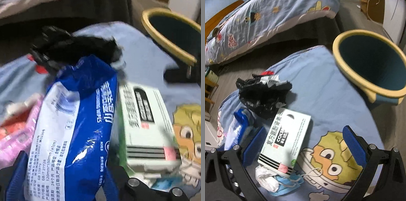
[request] What depth would a depth sensor at the camera report for the blue wipes pack at pixel (77, 130)?
[reply] Looking through the camera, the blue wipes pack at pixel (77, 130) is about 117 millimeters away.
[request] Work out whether pixel (155, 125) or the pink packet at pixel (12, 145) is the more distant one.
[reply] Comparing how far pixel (155, 125) and the pink packet at pixel (12, 145) are from the camera, the farther is pixel (155, 125).
[request] Is pixel (172, 77) at less than 70 millimeters from the camera?
[reply] no
